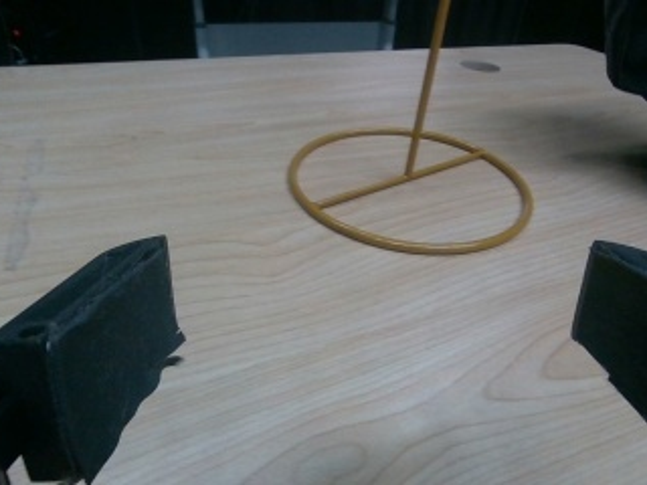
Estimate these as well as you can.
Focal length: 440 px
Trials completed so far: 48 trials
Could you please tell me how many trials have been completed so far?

So far, 48 trials have been completed.

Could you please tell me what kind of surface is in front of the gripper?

It is a light tabletop with a wood-grain pattern.

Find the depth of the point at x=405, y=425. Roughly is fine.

155 mm

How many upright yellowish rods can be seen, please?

There is one upright yellowish rod.

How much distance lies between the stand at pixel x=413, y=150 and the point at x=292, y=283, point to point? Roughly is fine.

126 mm

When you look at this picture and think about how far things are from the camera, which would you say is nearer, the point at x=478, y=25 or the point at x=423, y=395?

the point at x=423, y=395

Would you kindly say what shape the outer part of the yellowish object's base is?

The outer part of the base is a round ring.

